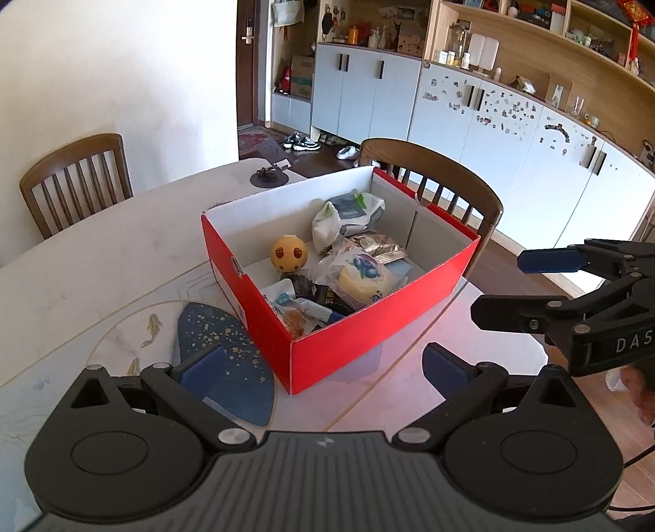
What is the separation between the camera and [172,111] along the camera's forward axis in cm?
103.3

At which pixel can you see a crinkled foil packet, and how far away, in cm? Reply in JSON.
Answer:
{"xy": [379, 246], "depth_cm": 41.0}

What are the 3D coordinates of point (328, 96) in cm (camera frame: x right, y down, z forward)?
(2.6, -148.7, 227.7)

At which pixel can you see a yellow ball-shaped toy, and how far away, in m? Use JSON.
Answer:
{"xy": [289, 253], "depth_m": 0.369}

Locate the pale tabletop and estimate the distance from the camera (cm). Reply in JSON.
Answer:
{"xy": [102, 262], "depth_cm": 41.7}

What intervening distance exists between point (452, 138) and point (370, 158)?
4.108 ft

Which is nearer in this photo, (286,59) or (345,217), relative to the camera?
(345,217)

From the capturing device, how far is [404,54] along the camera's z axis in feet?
5.487

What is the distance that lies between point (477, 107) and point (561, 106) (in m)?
0.571

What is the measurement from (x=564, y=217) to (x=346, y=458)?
80.19 inches

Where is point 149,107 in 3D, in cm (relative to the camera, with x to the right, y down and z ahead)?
(-70.0, -66.2, 94.9)

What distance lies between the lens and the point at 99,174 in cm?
91.8

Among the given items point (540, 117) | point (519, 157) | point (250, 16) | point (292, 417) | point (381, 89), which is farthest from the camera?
point (250, 16)

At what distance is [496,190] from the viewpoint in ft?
5.602

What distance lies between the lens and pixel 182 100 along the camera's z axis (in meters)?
1.032

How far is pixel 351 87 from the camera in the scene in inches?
81.69

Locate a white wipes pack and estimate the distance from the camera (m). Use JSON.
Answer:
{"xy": [348, 213], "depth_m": 0.454}

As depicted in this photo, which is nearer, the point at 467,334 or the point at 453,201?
the point at 467,334

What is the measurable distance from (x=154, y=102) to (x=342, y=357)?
1.224 meters

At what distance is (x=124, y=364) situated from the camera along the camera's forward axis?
0.304m

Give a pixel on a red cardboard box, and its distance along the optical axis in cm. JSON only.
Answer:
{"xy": [369, 327], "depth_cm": 29.9}

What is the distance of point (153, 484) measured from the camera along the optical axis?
40 millimetres
